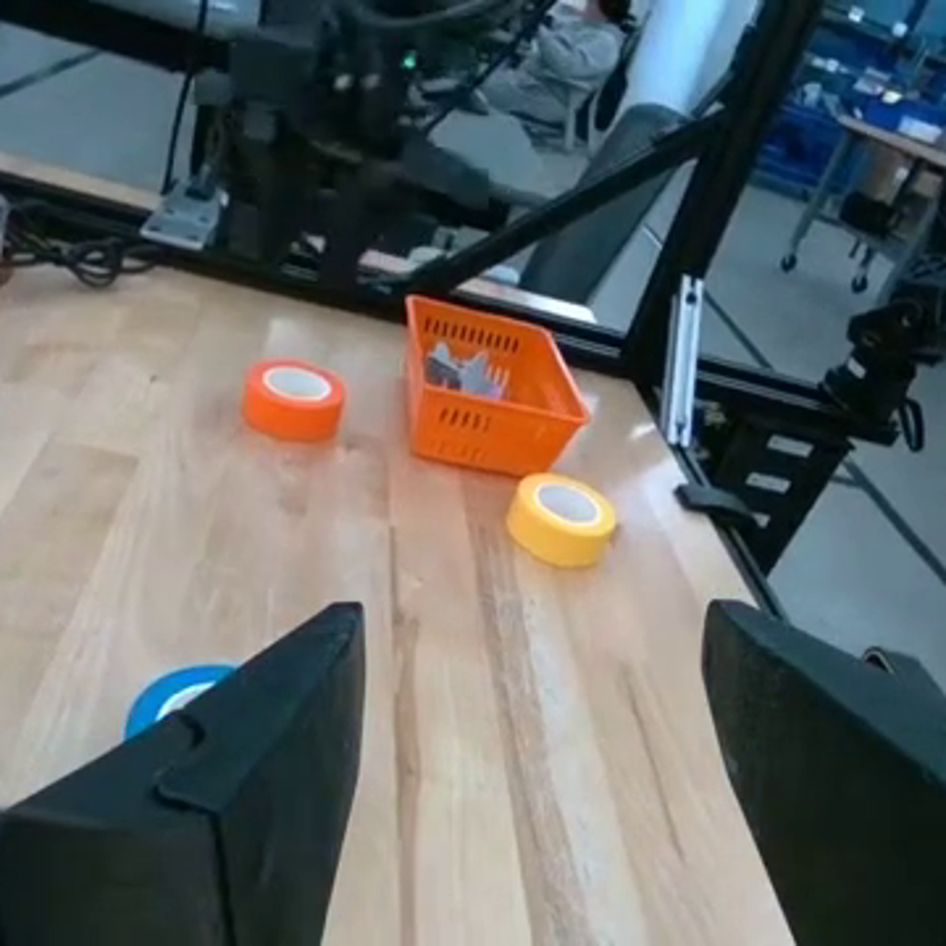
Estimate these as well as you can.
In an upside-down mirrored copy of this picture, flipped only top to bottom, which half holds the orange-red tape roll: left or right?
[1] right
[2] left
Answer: [2]
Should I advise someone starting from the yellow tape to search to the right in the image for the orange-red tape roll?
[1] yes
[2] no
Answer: [2]
